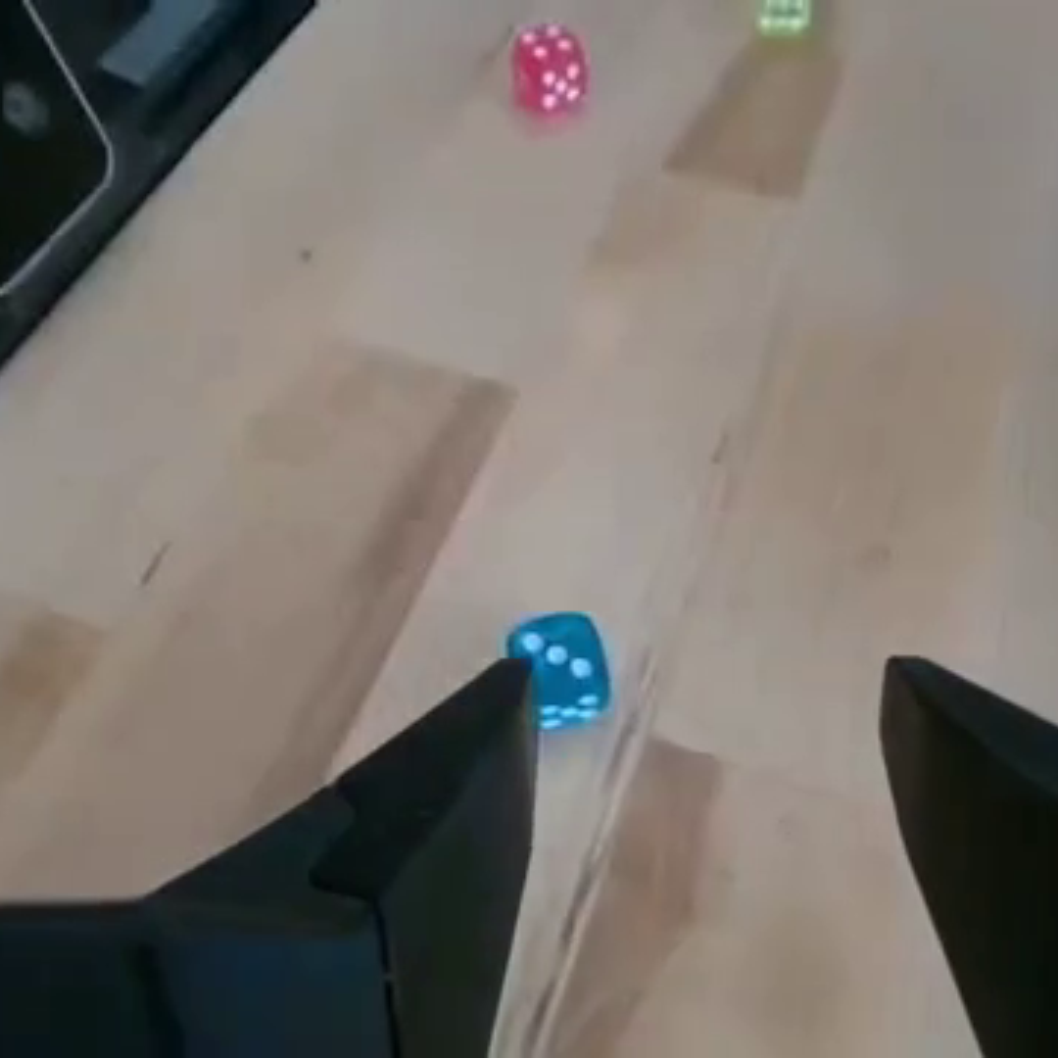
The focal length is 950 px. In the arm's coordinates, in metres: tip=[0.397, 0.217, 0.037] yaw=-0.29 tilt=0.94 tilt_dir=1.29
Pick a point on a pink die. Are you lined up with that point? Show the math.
Pink die: pixel (551, 69)
Going straight down, the gripper lands at: (704, 796)
Gap right in the picture ≈ -0.030 m
Gap up in the picture ≈ 0.161 m
Picture right, in the arm's axes = (cos(yaw), sin(yaw)) = (cos(-0.29), sin(-0.29)) = (0.958, -0.286)
Picture up, in the arm's axes = (-sin(yaw), cos(yaw)) = (0.286, 0.958)
Move = gap right · picture right + gap up · picture up = -0.030 · (0.958, -0.286) + 0.161 · (0.286, 0.958) = (0.017, 0.163) m
Goal = tip + move = (0.397, 0.217) + (0.017, 0.163) = (0.414, 0.380) m
Distance to move = √(0.017² + 0.163²) = 0.164 m
Lined up (within 0.02 m)? 0.164 ≥ 0.02, so no
